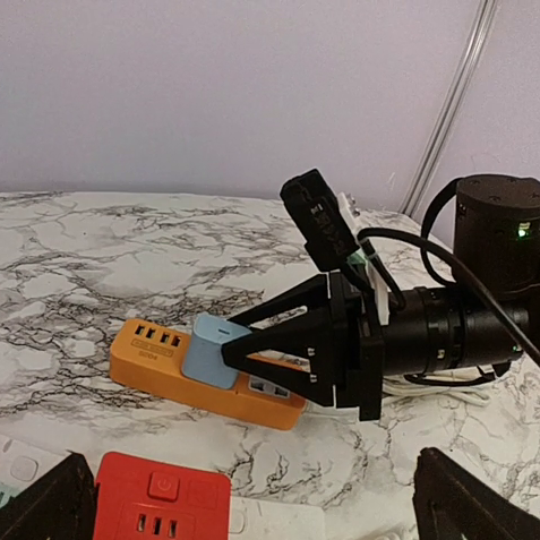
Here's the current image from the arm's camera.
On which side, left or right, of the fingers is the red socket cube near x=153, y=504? Left
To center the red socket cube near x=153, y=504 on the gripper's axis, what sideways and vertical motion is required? Left: 4.1 cm and down: 5.4 cm
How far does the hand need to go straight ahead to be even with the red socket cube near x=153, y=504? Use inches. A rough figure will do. Roughly 1 inch
